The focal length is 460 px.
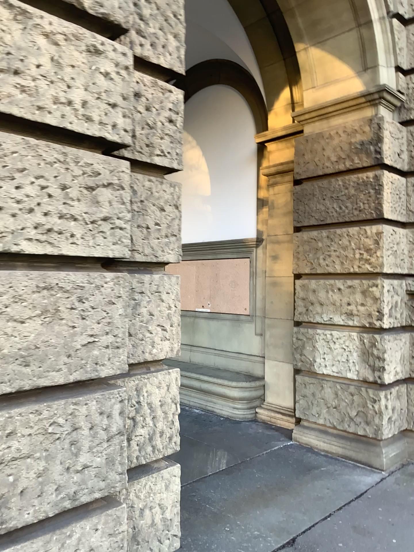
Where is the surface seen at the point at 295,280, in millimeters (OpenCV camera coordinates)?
(966, 112, 4957)

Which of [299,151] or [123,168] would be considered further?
[299,151]

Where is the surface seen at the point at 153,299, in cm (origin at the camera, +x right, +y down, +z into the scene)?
(-27, 15, 234)

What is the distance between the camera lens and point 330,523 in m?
3.19

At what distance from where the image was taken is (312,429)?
4.72 meters

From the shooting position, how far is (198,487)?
12.2 ft

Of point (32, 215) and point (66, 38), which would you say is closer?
point (32, 215)

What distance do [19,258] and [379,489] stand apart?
11.3 ft

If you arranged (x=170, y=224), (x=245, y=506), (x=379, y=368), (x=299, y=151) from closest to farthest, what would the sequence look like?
(x=170, y=224), (x=245, y=506), (x=379, y=368), (x=299, y=151)

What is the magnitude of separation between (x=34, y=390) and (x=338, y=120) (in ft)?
13.0

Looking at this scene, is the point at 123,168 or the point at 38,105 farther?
the point at 123,168

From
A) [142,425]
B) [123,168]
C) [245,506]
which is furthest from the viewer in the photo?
[245,506]

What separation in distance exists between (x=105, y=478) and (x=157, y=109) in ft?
5.89

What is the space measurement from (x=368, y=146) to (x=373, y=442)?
278cm

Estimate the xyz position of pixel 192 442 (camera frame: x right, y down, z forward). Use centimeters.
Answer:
(-15, 181, 481)

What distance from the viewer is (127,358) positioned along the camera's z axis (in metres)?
2.09

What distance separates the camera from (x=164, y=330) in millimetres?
2412

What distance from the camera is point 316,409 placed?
4.69 m

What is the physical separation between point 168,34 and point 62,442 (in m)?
2.04

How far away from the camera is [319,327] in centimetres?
471

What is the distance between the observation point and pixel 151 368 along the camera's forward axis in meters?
2.43

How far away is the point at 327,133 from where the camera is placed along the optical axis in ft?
15.3

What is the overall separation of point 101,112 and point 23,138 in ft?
1.22
